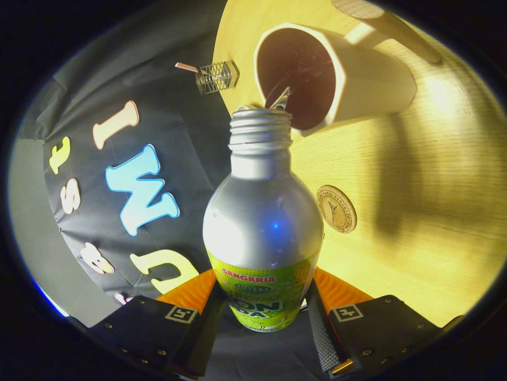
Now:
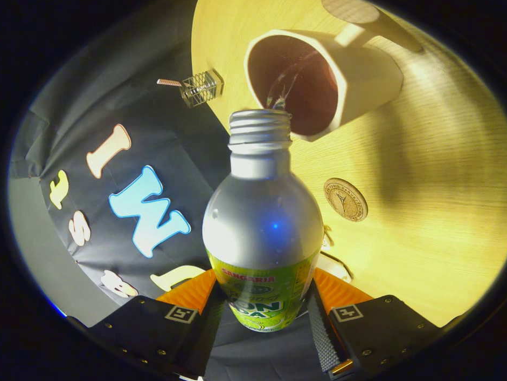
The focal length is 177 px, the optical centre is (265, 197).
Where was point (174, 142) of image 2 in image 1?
[180, 125]
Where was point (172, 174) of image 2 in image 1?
[172, 156]
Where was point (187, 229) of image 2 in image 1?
[176, 213]
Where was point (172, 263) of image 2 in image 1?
[154, 245]
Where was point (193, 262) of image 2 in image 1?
[175, 247]
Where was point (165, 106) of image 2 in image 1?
[179, 89]
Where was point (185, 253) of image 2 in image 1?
[169, 237]
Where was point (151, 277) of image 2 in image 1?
[130, 256]
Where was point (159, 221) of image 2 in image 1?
[150, 201]
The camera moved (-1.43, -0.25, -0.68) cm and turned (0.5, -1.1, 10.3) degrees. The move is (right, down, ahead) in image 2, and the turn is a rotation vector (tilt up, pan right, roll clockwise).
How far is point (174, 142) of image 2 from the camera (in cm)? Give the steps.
In image 1: (180, 125)
Lens distortion: too large to triangulate
Estimated depth ≈ 61.2 cm
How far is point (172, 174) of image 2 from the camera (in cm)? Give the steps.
In image 1: (172, 156)
Lens distortion: too large to triangulate
Estimated depth ≈ 62.4 cm
